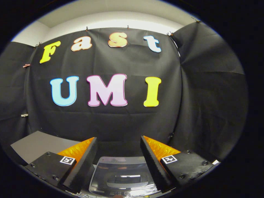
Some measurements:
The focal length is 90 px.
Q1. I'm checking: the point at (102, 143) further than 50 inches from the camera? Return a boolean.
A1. false

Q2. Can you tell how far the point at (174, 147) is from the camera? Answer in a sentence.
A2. The point at (174, 147) lies at roughly 0.842 meters from the camera.

